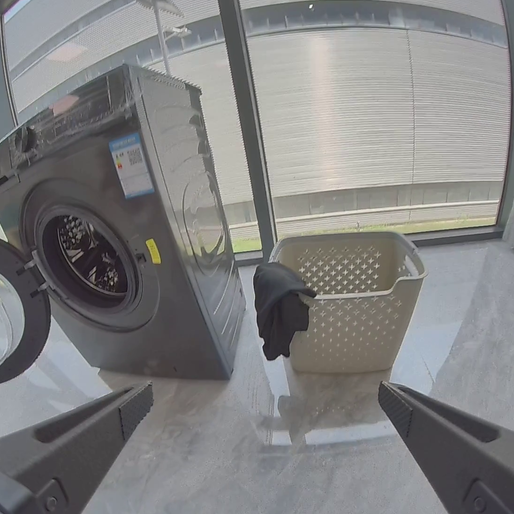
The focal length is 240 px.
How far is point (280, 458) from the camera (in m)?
0.49
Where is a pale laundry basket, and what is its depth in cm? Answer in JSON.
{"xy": [366, 278], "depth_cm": 74.7}
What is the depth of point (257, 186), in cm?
102.8
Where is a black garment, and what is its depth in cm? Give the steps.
Pixel: (282, 313)
Endpoints: (256, 312), (308, 308)
Apparent size = √((308 − 256)² + (312 − 308)²) = 52 px
True size ≈ 11.3 cm
Depth = focal length × true size ÷ apparent size = 240 × 11.3 ÷ 52 = 52.2 cm
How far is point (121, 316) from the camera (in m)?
0.61
